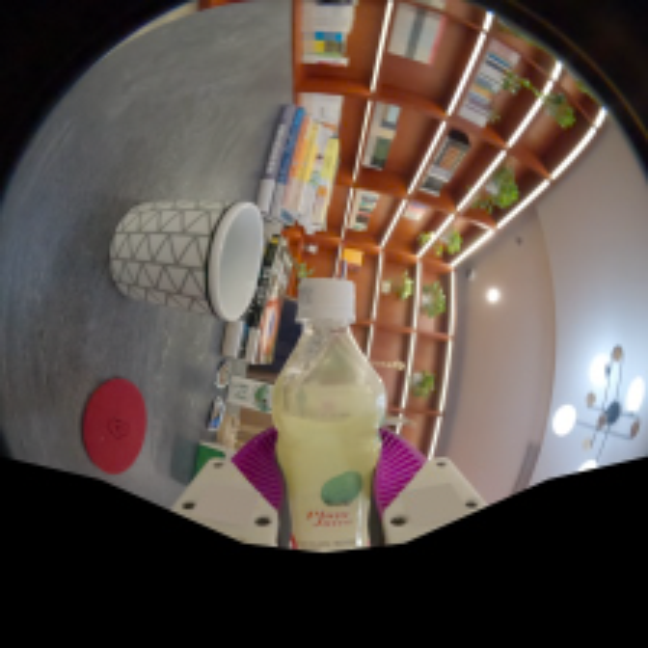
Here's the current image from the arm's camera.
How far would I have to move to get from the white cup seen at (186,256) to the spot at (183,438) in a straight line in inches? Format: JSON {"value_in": 10.4}
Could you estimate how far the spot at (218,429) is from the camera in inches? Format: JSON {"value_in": 15.3}
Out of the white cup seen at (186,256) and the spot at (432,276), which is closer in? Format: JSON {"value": "white cup seen at (186,256)"}
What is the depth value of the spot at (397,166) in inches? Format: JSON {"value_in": 65.6}
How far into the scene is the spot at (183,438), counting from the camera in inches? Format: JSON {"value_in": 10.4}
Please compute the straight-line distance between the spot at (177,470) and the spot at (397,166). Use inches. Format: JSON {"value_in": 85.0}
